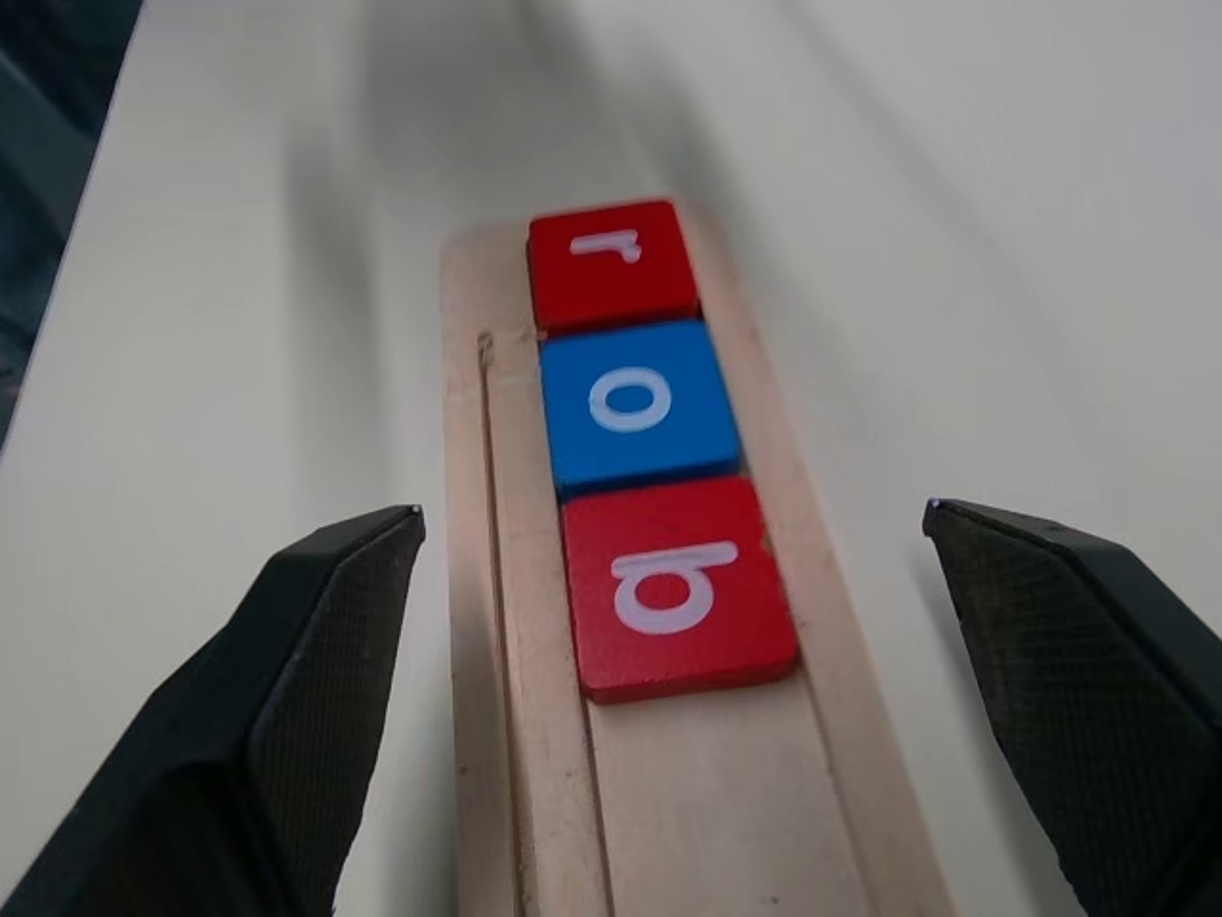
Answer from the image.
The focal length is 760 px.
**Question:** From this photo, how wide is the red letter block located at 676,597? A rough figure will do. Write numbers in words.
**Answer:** thirty-two millimetres

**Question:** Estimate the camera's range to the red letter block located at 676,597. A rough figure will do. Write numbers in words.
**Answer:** one hundred fifteen millimetres

